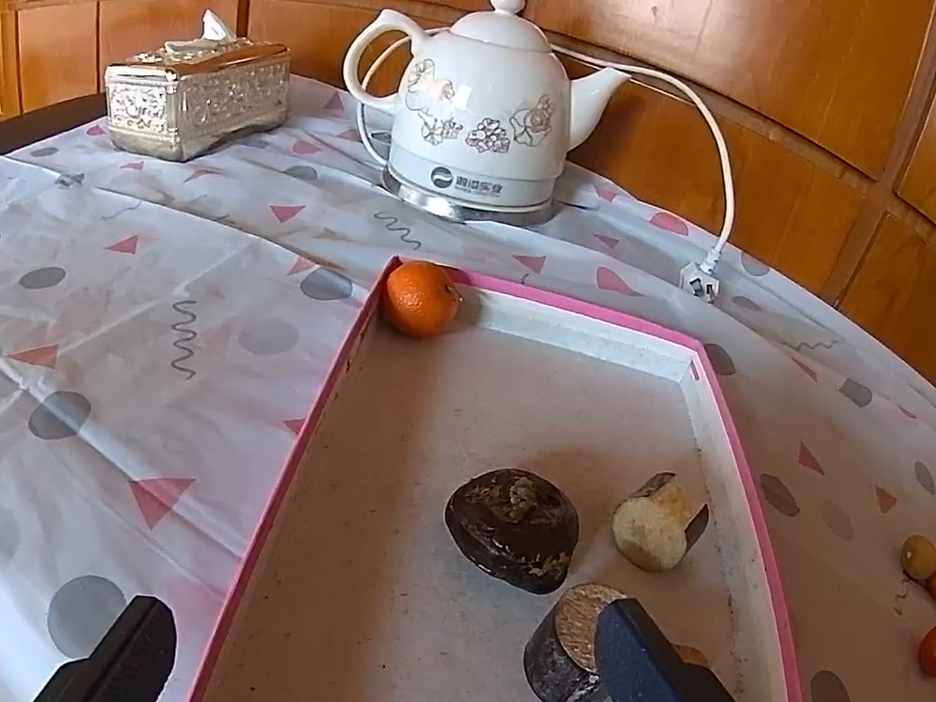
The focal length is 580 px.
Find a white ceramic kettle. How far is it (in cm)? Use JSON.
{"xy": [490, 113], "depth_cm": 36.9}
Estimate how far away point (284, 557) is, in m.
0.193
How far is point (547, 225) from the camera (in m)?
0.450
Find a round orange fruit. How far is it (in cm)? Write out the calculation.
Pixel: (422, 300)
Edge pixels: (420, 261), (420, 337)
Apparent size = 337 − 261 = 76 px
True size ≈ 3.9 cm
Distance from the camera = focal length × true size / apparent size = 580 × 3.9 / 76 = 29.8 cm
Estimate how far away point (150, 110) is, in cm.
43.7
